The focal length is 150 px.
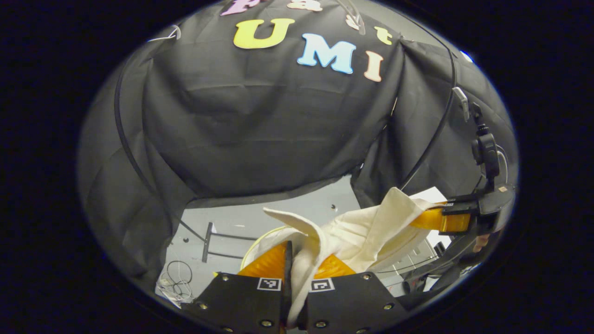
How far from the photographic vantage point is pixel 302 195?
1179 millimetres

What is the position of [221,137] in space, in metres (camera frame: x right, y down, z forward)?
(-0.409, -0.187, 0.709)

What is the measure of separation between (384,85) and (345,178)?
102.9cm

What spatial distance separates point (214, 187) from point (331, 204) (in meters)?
0.91

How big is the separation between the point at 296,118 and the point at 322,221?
819 mm

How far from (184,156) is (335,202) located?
1163mm

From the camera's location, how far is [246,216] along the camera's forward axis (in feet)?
3.19

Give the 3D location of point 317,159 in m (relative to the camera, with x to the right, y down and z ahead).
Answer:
(0.136, -0.065, 1.013)

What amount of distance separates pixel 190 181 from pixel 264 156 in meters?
0.56

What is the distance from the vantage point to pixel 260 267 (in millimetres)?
82

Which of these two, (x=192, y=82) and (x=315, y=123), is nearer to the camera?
(x=192, y=82)

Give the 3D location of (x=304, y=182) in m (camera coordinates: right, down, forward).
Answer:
(0.055, 0.122, 1.137)

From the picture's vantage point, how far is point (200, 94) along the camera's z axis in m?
0.52

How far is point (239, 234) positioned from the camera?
0.87 m

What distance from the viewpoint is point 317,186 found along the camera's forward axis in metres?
1.24

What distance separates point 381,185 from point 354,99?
803 millimetres

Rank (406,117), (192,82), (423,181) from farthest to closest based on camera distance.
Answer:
(423,181) → (406,117) → (192,82)

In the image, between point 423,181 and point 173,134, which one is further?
point 423,181

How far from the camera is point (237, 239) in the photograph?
847 mm

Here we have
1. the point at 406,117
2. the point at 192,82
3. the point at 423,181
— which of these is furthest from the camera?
the point at 423,181

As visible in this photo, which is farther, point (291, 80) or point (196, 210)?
point (196, 210)

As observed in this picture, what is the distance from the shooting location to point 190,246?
0.70 meters

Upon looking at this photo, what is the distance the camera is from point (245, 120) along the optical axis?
0.70 metres
